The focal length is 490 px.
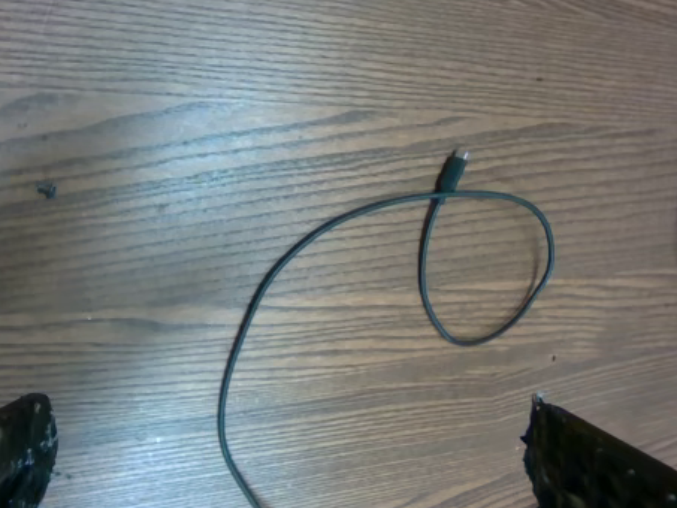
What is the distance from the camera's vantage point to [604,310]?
1.403 ft

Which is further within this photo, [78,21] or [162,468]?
[162,468]

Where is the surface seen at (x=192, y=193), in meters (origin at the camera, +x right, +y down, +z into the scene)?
(-0.087, -0.036, 0.280)

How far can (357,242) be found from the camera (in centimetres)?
32.8

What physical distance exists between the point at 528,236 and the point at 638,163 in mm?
124

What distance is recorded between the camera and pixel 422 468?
0.38 metres

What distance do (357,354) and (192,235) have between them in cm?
14.0

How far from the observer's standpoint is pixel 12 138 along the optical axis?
24.0 centimetres

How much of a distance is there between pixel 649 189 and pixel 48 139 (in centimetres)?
45.3

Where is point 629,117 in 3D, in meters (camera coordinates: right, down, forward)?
(0.233, -0.110, 0.408)

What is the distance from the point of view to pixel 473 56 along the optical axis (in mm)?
343

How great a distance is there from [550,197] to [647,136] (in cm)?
11.0

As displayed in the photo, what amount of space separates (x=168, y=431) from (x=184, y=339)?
5.9cm

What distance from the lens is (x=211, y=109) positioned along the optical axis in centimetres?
27.8

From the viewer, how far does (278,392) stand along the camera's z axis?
0.32 meters

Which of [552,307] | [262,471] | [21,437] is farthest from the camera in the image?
[552,307]

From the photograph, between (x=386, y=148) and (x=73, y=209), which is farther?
(x=386, y=148)

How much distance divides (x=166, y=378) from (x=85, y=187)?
0.12 m

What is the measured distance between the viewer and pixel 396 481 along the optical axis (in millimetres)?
369

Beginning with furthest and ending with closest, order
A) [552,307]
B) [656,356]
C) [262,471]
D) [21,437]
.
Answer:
1. [656,356]
2. [552,307]
3. [262,471]
4. [21,437]

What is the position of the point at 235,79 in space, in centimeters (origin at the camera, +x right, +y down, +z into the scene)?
(-6.1, -10.2, 28.1)

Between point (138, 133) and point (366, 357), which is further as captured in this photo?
point (366, 357)

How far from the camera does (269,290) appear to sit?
0.31 meters
